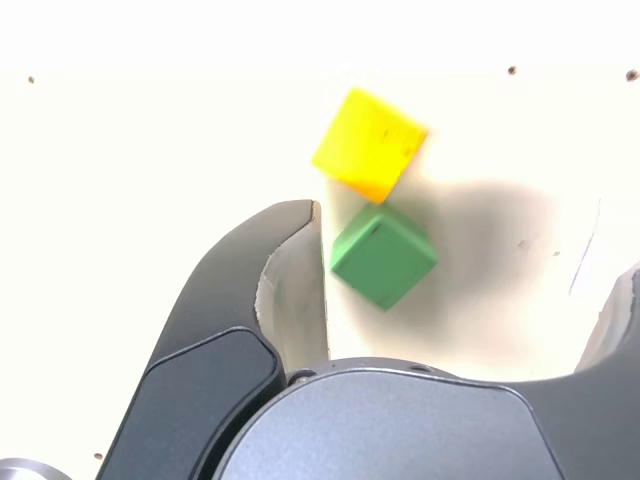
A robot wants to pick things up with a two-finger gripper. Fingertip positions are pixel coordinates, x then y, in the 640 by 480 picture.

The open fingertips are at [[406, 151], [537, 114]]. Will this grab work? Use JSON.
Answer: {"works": false, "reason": "finger_hits_object"}

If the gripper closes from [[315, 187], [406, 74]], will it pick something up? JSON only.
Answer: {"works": true}

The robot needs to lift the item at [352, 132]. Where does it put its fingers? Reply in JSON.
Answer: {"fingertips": [[314, 108], [416, 169]]}

